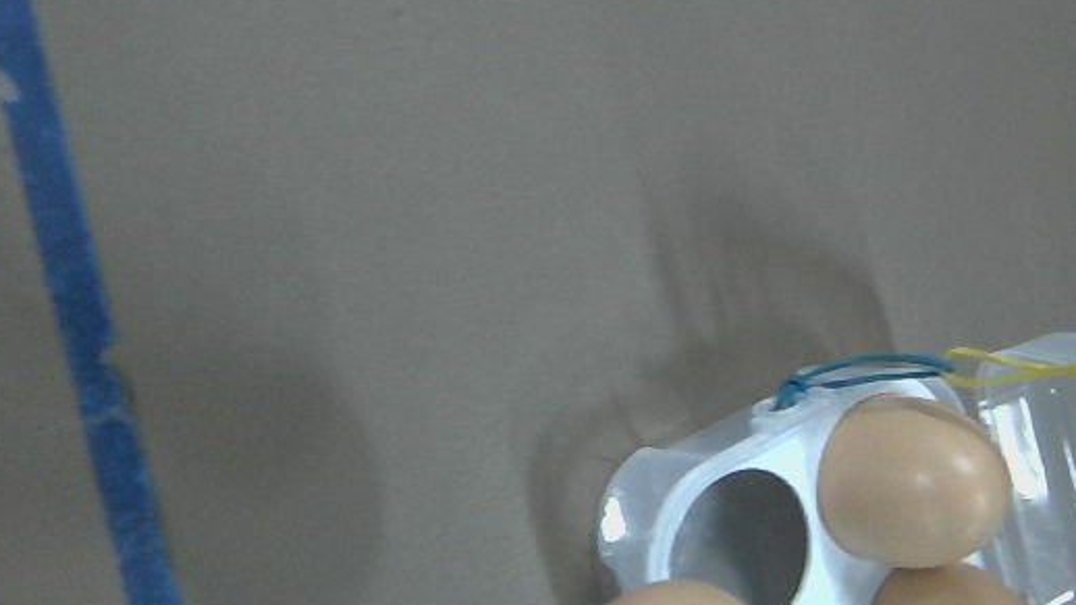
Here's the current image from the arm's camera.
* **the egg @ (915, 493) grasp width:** 4.6 cm.
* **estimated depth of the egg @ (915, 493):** 23.2 cm.
